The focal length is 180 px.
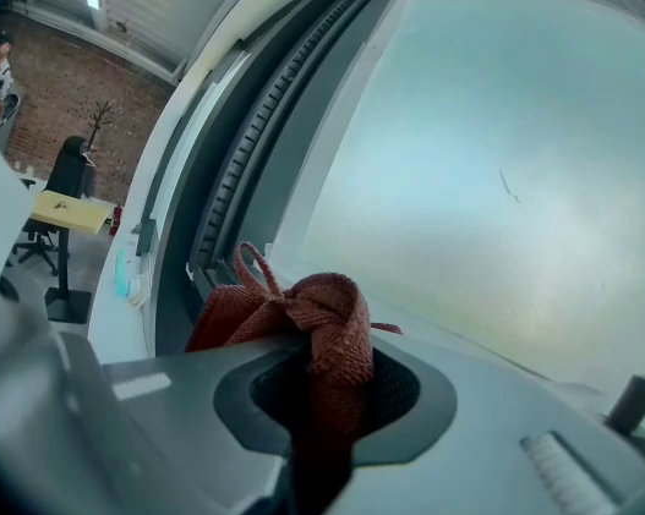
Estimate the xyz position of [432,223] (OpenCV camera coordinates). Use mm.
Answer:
(88, -26, 130)

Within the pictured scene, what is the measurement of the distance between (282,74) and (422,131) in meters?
0.177

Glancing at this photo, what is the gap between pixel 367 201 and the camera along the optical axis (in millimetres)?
168

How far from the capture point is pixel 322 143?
0.213 metres

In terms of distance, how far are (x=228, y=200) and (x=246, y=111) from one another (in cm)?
11.3

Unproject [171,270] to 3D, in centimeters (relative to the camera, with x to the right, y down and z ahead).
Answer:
(-18.7, 2.0, 20.0)

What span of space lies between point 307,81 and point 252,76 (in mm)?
71

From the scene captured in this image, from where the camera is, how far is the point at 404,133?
0.150 m

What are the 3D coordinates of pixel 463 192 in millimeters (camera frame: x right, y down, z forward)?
(111, -50, 116)

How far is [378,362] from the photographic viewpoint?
0.227 ft

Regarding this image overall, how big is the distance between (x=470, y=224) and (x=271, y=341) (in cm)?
15.2

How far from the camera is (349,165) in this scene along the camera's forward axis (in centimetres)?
18.6

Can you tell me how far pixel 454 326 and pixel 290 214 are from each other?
0.683ft

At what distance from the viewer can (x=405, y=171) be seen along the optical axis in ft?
0.482

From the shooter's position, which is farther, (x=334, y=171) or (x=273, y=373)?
(x=334, y=171)

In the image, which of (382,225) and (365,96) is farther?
(365,96)

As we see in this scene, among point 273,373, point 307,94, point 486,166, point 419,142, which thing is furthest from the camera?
point 307,94

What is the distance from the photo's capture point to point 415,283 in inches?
5.28

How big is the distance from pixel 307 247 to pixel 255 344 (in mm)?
134

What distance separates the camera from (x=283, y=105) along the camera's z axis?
177 millimetres

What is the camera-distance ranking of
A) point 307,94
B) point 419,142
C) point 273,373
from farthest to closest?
point 307,94 > point 419,142 > point 273,373

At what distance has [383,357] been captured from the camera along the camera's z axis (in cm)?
6.7

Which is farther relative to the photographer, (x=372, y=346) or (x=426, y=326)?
(x=426, y=326)
